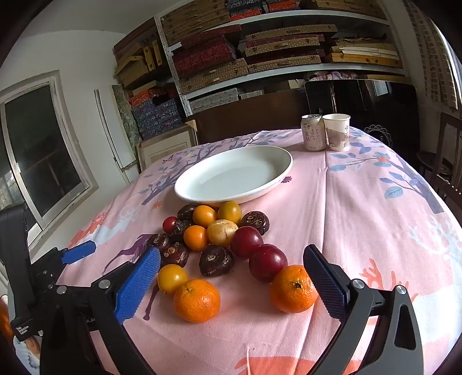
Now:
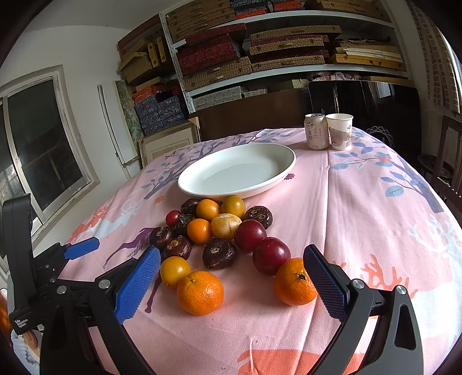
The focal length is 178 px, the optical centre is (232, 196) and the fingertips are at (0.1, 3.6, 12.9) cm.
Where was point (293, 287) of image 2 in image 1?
[289, 295]
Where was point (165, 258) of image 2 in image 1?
[163, 265]
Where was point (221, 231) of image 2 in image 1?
[217, 238]
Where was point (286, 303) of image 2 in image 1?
[283, 310]
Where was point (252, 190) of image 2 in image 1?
[248, 195]
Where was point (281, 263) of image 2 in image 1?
[278, 271]
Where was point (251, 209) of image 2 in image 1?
[247, 215]
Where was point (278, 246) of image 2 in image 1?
[274, 253]
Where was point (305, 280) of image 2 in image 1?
[301, 289]
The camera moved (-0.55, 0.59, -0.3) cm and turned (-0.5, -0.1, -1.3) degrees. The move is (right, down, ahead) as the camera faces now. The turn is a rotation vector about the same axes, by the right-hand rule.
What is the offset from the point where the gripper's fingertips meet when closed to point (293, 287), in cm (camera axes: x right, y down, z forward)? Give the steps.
In image 1: (289, 295)
Lens distortion: too large to triangulate
Depth ≈ 12.5 cm
Right of the camera ≈ 5.0 cm
Down from the camera ≈ 7.3 cm
Offset = (right, down, depth) - fingertips = (5.0, 7.3, 12.5) - (0.1, 3.6, 12.9) = (4.9, 3.7, -0.4) cm
Between the fingers? no
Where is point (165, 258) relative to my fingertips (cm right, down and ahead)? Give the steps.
In image 1: (163, 265)
Lens distortion: too large to triangulate
Depth ≈ 22.5 cm
Right of the camera ≈ -9.2 cm
Down from the camera ≈ 8.5 cm
Offset = (right, down, depth) - fingertips = (-9.2, 8.5, 22.5) - (0.1, 3.6, 12.9) = (-9.3, 4.9, 9.6) cm
Between the fingers? no
